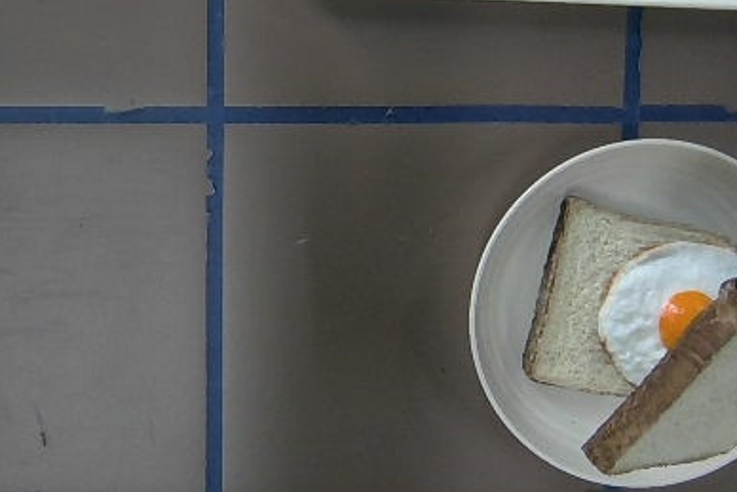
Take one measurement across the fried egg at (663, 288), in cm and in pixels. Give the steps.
Actual size: about 8.1 cm
Edges: (606, 350), (705, 245)
Size in the image = sqrt((705 - 606)^2 + (350 - 245)^2) = 144 px
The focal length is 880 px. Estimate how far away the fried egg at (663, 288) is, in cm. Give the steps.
Depth = focal length * actual size / size in the image = 880 * 8.1 / 144 = 49.5 cm
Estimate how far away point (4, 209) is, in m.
0.519
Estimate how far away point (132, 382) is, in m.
0.529
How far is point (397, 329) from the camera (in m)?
0.525
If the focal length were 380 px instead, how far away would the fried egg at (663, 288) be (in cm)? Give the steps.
Depth = focal length * actual size / size in the image = 380 * 8.1 / 144 = 21.4 cm
